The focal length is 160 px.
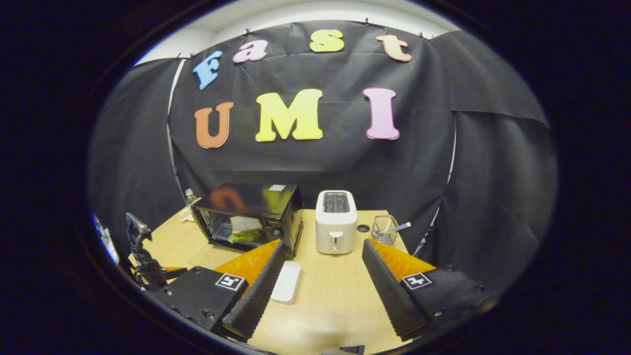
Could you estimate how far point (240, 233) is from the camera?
1.568ft

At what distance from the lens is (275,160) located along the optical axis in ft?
2.559

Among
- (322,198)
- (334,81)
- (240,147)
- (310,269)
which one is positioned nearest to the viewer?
(310,269)

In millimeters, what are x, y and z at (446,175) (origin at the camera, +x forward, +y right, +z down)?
(637, 697, -42)

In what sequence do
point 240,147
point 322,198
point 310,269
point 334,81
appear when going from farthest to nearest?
point 240,147
point 334,81
point 322,198
point 310,269

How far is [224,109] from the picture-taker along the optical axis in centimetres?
69.2

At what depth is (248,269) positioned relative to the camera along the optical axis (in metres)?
0.085

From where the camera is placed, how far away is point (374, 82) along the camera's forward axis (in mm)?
579

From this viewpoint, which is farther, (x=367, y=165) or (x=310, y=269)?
(x=367, y=165)

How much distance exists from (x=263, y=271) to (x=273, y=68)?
0.958 m

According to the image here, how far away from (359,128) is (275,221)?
57.6 centimetres

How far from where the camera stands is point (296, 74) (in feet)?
2.052

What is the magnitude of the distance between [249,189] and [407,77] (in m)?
0.936

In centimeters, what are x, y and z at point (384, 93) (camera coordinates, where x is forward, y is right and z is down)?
(58.4, 31.3, -47.1)

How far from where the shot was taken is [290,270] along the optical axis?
0.358 m

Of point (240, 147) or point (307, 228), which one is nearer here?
point (307, 228)

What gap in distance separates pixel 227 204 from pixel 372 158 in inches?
25.10

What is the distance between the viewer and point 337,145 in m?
0.714

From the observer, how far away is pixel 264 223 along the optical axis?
1.191ft

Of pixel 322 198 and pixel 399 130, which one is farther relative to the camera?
pixel 399 130

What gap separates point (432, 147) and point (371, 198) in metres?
0.445

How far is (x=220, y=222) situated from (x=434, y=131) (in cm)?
105.6

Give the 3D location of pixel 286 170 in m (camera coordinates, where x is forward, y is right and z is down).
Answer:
(0.786, -0.158, -0.064)
